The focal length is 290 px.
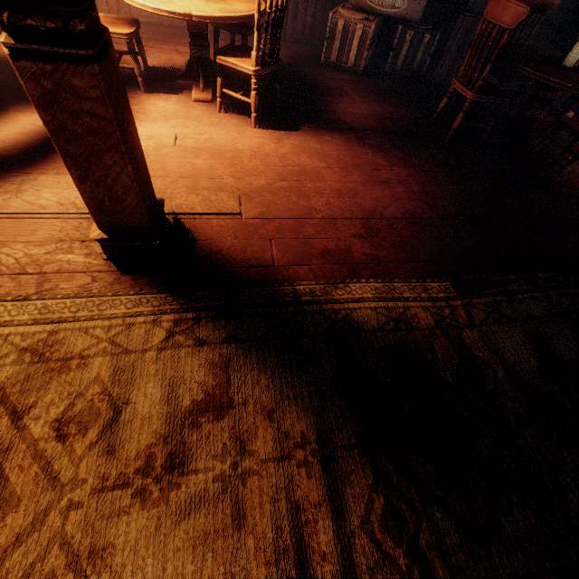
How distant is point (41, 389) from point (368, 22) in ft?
18.1

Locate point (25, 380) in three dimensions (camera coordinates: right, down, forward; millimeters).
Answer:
(-1227, 423, 1347)

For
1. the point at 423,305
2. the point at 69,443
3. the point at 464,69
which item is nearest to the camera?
the point at 69,443

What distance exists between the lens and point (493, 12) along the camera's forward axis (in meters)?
2.72

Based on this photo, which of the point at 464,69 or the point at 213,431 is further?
the point at 464,69

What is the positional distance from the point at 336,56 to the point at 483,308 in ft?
14.5

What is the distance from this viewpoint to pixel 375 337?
171 centimetres

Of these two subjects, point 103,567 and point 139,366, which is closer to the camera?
point 103,567

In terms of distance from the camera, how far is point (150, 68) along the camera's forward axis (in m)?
3.63

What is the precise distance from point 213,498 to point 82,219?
1.93m

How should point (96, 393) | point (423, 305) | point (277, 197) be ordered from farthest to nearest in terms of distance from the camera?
1. point (277, 197)
2. point (423, 305)
3. point (96, 393)

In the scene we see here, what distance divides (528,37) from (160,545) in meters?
6.10

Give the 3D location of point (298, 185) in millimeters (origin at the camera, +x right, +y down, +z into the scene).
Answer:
(85, -933, 2586)

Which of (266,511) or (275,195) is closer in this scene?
(266,511)

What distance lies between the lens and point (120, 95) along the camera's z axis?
4.30ft

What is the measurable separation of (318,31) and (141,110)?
3.93 m

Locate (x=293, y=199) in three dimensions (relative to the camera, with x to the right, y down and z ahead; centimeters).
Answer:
(3, -76, 245)

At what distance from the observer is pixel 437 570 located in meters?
1.13

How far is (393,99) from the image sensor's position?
4.09 metres

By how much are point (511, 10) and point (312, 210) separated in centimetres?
257

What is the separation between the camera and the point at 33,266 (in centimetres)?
174

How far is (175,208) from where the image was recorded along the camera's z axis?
2158 mm

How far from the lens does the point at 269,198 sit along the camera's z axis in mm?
2416
